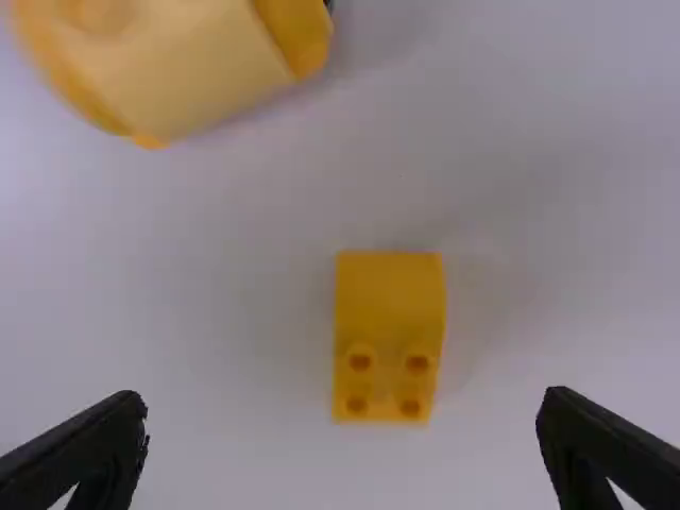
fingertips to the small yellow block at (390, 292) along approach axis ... 1.2 in
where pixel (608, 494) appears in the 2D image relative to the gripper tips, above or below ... below
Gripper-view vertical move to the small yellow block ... up
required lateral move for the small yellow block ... right
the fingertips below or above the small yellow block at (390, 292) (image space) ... below
